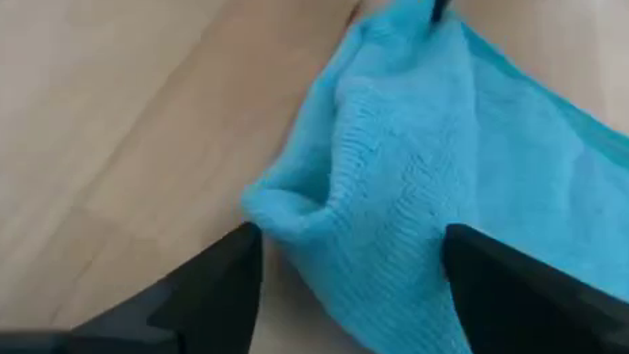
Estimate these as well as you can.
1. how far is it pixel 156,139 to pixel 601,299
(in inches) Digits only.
4.1
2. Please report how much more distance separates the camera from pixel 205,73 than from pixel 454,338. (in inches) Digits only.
0.9
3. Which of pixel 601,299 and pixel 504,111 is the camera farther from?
pixel 504,111
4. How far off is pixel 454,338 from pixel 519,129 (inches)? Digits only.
3.9
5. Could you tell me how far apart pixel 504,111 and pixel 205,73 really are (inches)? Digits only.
4.6
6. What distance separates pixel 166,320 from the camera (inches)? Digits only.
2.4
